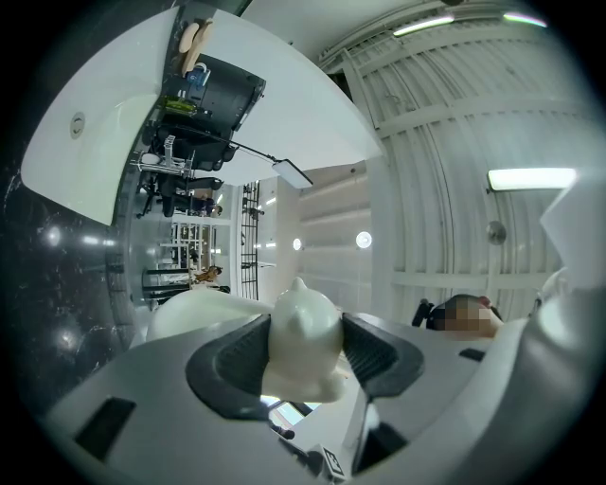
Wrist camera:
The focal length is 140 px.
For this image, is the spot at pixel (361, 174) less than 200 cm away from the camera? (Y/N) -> N
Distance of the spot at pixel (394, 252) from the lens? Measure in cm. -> Maybe 149.2 cm.
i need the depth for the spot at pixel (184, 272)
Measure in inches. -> 78.8 in from the camera.
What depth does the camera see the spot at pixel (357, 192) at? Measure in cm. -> Somewhere near 589.7 cm.
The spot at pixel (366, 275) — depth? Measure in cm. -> About 532.8 cm.
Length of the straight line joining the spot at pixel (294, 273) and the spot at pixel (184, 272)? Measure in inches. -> It comes to 257.6 in.
